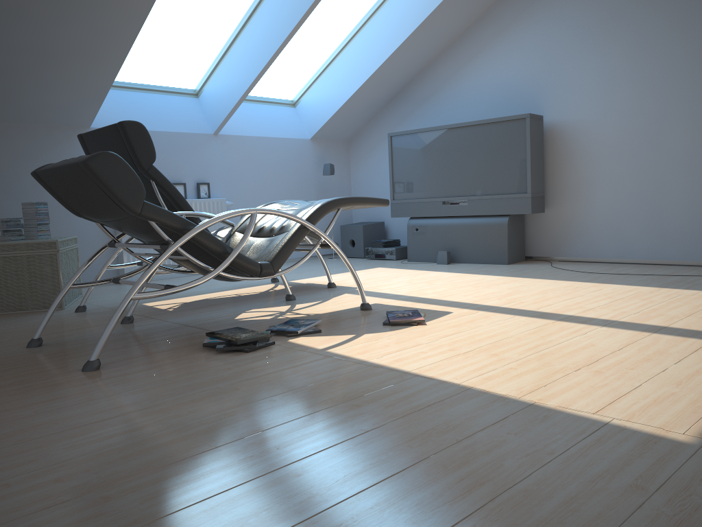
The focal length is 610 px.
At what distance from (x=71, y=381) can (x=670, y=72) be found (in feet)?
17.1

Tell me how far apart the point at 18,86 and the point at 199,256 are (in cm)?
286

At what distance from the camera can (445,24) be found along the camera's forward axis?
6.39 meters

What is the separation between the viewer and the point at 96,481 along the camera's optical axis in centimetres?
153

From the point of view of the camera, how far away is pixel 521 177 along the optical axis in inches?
232

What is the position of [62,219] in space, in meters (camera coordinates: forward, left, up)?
(5.58, 2.65, 0.40)

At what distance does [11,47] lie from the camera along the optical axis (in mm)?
4498

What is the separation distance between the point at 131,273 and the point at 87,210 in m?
0.58

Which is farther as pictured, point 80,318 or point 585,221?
point 585,221

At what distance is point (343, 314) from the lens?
371 cm

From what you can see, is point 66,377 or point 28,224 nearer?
point 66,377

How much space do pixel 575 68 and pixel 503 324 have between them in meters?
3.66

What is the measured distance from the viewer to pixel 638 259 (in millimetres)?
5561

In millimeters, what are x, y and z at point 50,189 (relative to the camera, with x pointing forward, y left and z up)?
(3154, 1559, 382)

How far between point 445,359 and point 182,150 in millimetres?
4694

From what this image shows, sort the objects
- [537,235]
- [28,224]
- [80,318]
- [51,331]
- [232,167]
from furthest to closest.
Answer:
[232,167] > [537,235] > [28,224] > [80,318] > [51,331]

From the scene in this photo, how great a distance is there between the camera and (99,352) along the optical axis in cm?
266

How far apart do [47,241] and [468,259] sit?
12.8ft

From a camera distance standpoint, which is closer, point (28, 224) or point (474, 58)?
point (28, 224)

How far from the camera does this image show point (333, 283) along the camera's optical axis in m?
4.93

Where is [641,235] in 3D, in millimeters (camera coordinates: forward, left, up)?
(5526, -2639, 252)

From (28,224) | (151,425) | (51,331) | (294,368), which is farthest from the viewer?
(28,224)

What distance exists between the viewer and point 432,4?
19.9 feet
